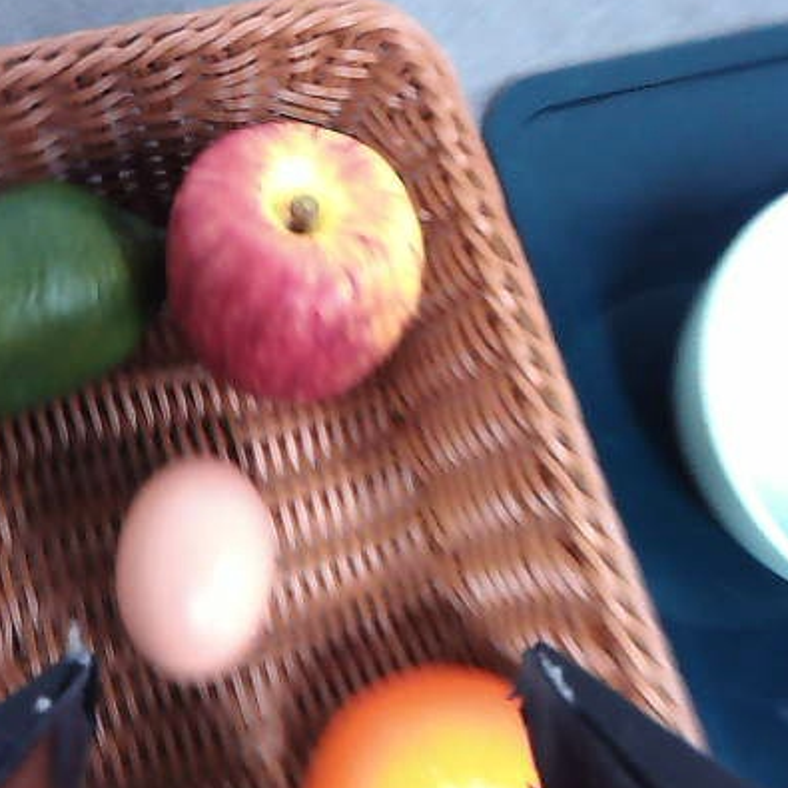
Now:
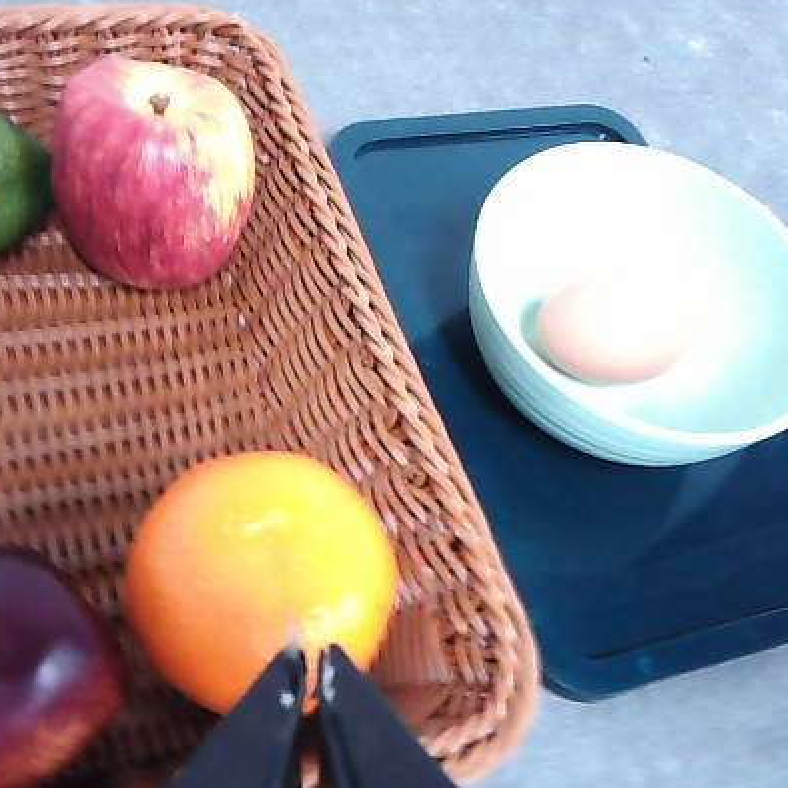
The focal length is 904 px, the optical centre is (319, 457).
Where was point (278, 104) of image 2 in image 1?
[448, 157]
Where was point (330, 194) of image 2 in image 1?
[520, 303]
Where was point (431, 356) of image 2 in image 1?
[608, 421]
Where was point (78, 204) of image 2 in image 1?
[208, 348]
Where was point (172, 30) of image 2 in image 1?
[304, 39]
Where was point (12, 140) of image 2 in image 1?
[119, 260]
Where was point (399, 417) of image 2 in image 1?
[603, 625]
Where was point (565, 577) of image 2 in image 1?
[752, 707]
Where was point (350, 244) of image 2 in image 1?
[545, 379]
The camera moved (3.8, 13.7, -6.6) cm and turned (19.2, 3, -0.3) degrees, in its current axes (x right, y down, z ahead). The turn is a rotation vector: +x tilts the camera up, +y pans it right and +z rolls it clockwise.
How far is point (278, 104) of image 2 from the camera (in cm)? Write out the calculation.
Same point in image 1: (448, 157)
Lens distortion: small
With the camera's turn undone = (448, 157) rotated by (-19.2, -3, 0.3) degrees = (395, 472)
Parallax in y = 472 - 104 = 368 px
Pixels from centre = 472 - 457 = 15 px
Depth = (focal length · move down - pixels from centre · move ahead) / parallax = (904 · 13.7 - 15 · (-6.6)) / 368 = (12384.8 - (-99)) / 368 = 12483.8 / 368 = 33.9 cm
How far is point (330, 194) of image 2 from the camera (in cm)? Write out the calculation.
Same point in image 1: (520, 303)
Lens distortion: small
With the camera's turn undone = (520, 303) rotated by (-19.2, -3, 0.3) degrees = (470, 610)
Parallax in y = 610 - 194 = 416 px
Pixels from centre = 610 - 457 = 153 px
Depth = (focal length · move down - pixels from centre · move ahead) / parallax = (904 · 13.7 - 153 · (-6.6)) / 416 = (12384.8 - (-1009.8)) / 416 = 13394.6 / 416 = 32.2 cm
